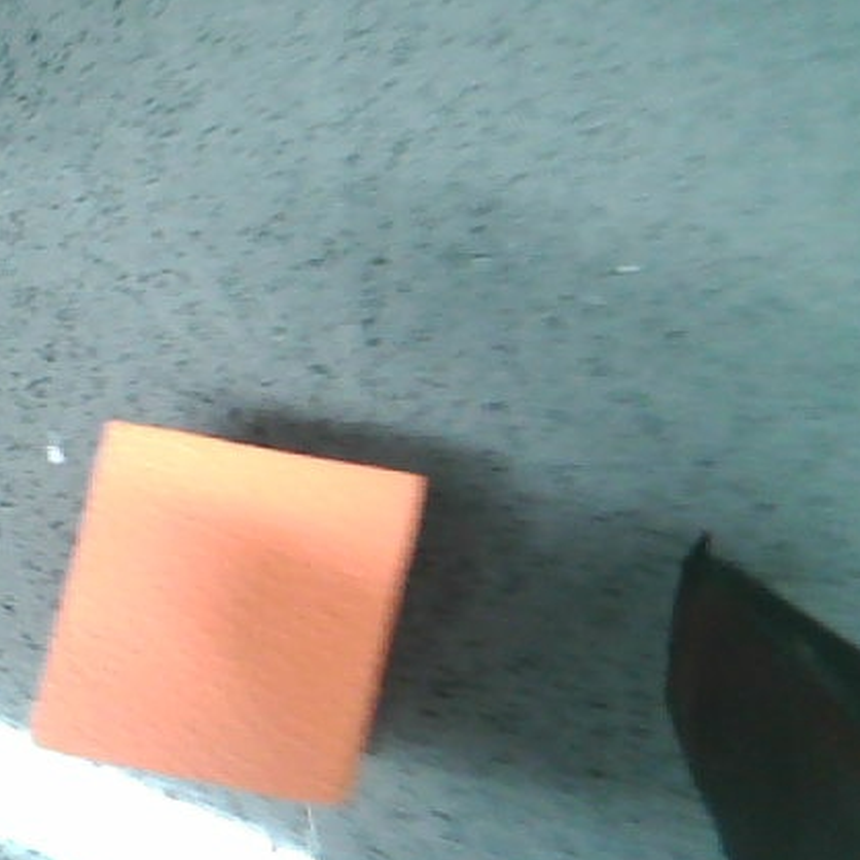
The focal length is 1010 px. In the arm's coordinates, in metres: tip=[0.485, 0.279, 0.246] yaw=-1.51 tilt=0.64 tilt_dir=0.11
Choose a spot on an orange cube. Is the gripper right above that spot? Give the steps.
Orange cube: pixel (235, 585)
Spot straight below the gripper: (343, 651)
Offset right in the picture ≈ -0.019 m
Offset up in the picture ≈ 0.011 m
Picture right, in the arm's axes = (cos(yaw), sin(yaw)) = (cos(-1.51), sin(-1.51)) = (0.061, -0.998)
Picture up, in the arm's axes = (-sin(yaw), cos(yaw)) = (0.998, 0.061)
Move = offset right * picture right + offset up * picture up = -0.019 * (0.061, -0.998) + 0.011 * (0.998, 0.061) = (0.010, 0.020) m
Goal = tip + move = (0.485, 0.279) + (0.010, 0.020) = (0.495, 0.299) m
Length of the move = sqrt(0.010^2 + 0.020^2) = 0.022 m
Lined up (within 0.02 m)? 0.022 >= 0.02, so no
